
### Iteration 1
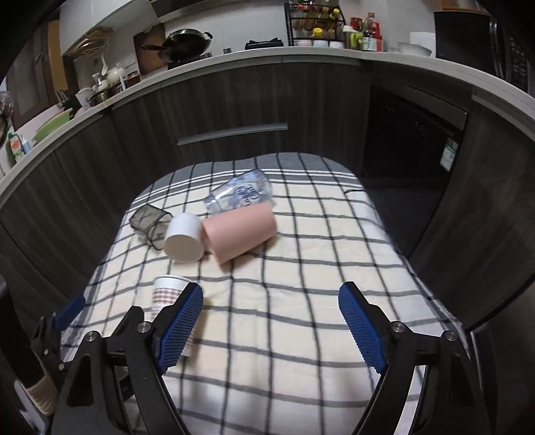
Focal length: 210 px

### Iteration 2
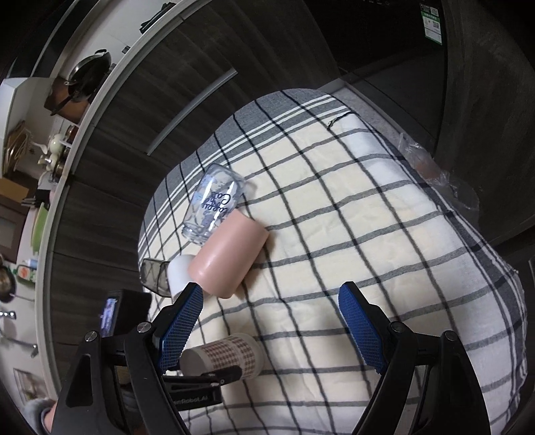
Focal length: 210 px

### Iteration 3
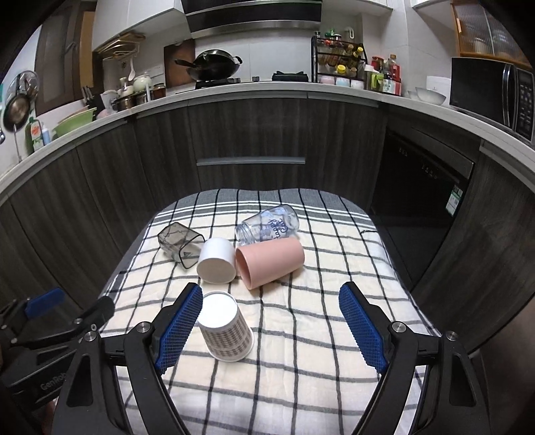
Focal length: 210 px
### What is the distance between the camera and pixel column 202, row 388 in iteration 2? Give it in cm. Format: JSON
{"estimate_cm": 12.7}


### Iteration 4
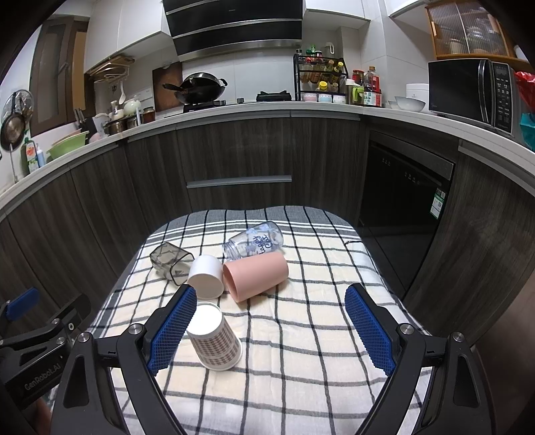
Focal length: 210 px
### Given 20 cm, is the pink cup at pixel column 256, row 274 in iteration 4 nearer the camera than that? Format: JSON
{"estimate": false}

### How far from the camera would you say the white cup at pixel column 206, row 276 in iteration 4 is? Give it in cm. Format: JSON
{"estimate_cm": 33.7}

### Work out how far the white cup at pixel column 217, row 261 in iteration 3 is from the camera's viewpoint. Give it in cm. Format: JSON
{"estimate_cm": 32.7}

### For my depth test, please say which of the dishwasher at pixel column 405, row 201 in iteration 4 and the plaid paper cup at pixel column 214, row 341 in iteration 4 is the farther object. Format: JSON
{"estimate": "dishwasher"}

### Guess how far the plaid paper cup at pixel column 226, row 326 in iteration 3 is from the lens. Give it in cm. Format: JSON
{"estimate_cm": 20.2}

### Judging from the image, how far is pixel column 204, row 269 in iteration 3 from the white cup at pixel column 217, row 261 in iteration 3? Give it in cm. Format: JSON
{"estimate_cm": 3.3}

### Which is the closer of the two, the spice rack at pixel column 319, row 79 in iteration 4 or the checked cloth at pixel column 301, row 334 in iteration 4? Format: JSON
{"estimate": "checked cloth"}

